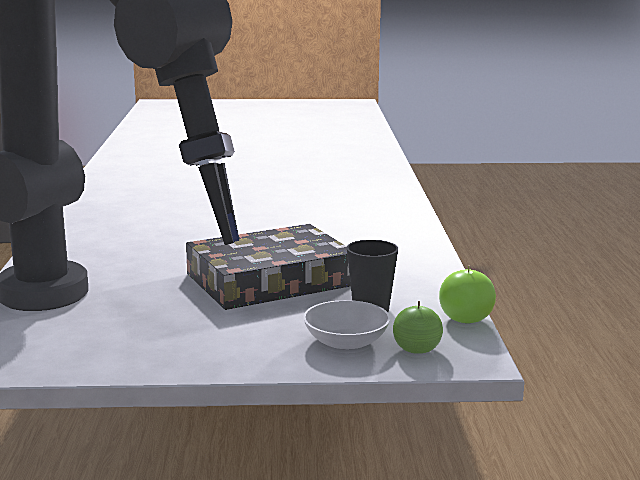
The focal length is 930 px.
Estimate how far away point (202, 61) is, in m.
1.138
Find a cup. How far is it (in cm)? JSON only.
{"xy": [372, 271], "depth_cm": 129.5}
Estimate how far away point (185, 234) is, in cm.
167.6
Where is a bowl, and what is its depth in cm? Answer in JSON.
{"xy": [346, 323], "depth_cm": 128.3}
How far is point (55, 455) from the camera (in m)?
2.649
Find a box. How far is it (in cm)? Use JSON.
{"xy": [268, 265], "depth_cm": 136.9}
